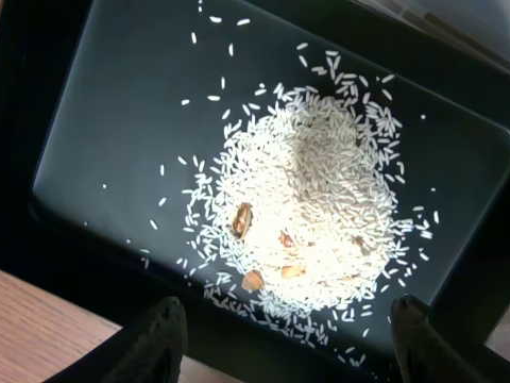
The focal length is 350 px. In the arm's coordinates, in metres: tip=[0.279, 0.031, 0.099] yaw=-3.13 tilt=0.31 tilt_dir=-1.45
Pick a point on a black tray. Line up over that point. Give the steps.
Black tray: at (130, 62)
Spot straight below the gripper: (289, 225)
Error right in the image ≈ -0.092 m
Error up in the image ≈ 0.090 m
Image right, in the arm's axes = (cos(yaw), sin(yaw)) = (cos(-3.13), sin(-3.13)) = (-1.000, -0.012)
Image up, in the arm's axes = (-sin(yaw), cos(yaw)) = (0.012, -1.000)
Move = error right × image right + error up × image up = -0.092 × (-1.000, -0.012) + 0.090 × (0.012, -1.000) = (0.093, -0.089) m
Goal = tip + move = (0.279, 0.031) + (0.093, -0.089) = (0.372, -0.058) m
Distance to move = √(0.093² + (-0.089)²) = 0.129 m
Lined up to begin with (within 0.02 m)? 0.129 ≥ 0.02, so no
